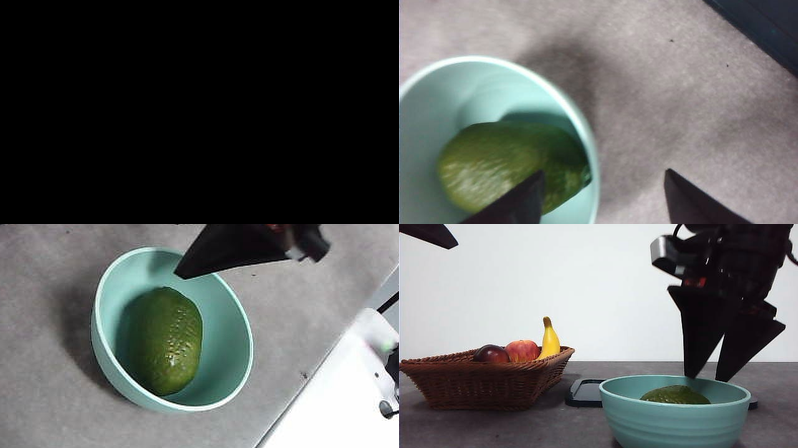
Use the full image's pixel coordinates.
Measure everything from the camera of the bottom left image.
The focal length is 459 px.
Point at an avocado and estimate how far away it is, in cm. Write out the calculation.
Position in the image: (165, 340)
Edges: (128, 341), (200, 341)
Apparent size = 200 - 128 = 72 px
Physical size ≈ 5.2 cm
Distance = focal length · physical size / apparent size = 459 · 5.2 / 72 = 33.2 cm
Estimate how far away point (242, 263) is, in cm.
29.9
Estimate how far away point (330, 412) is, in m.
0.436
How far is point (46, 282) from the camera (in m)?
0.338
